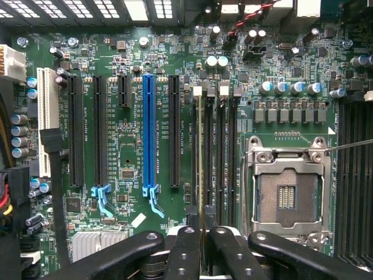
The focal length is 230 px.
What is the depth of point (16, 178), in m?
0.181
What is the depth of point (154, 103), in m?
0.190
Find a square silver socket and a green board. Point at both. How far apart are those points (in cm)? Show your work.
Square silver socket: at (288, 195), depth ≈ 19.6 cm
Green board: at (128, 134), depth ≈ 19.6 cm
Difference in the image plane ≈ 14.7 cm
Depth difference = 19.6 - 19.6 = 0.0 cm
Total distance = sqrt(difference in the image plane^2 + depth difference^2) = sqrt(14.7^2 + 0.0^2) = 14.7 cm
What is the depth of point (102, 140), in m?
0.193
